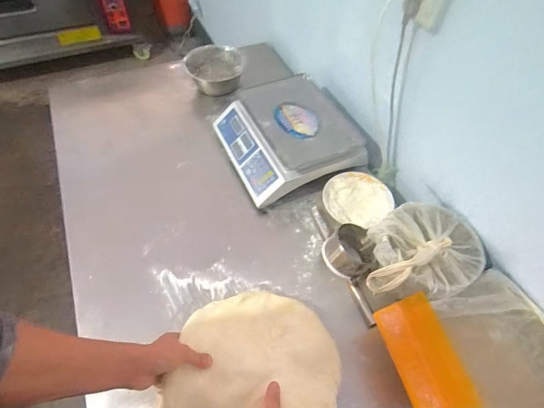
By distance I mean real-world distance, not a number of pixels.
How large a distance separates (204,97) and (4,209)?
148.8 centimetres

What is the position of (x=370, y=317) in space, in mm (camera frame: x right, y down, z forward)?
(208, 242, 716)

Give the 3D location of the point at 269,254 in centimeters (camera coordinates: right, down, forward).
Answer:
(-0.7, 12.0, 79.8)

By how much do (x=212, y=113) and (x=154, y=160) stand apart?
9.25 inches

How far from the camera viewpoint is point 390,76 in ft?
2.510

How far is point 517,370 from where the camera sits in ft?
1.936

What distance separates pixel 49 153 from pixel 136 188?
143.9cm

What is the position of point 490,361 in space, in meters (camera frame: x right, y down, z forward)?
(0.391, 0.282, 0.605)

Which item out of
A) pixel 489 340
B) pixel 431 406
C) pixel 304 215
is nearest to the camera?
pixel 431 406

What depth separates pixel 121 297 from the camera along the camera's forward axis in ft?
2.381

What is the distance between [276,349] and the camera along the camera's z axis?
2.008 feet

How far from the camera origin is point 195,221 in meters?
0.860

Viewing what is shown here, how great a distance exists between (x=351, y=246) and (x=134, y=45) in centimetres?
248.9

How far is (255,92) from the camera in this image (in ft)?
3.171

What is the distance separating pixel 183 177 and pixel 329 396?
0.649 metres

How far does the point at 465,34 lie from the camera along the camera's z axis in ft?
2.070

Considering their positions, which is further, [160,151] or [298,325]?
[160,151]

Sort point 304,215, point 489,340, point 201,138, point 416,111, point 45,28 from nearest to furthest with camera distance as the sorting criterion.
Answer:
point 489,340, point 416,111, point 304,215, point 201,138, point 45,28

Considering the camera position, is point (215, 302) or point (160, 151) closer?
point (215, 302)

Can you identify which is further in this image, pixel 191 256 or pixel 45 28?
pixel 45 28

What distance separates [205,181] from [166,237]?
0.194 m

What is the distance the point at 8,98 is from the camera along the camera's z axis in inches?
89.72

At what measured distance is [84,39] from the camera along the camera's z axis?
2.369 m
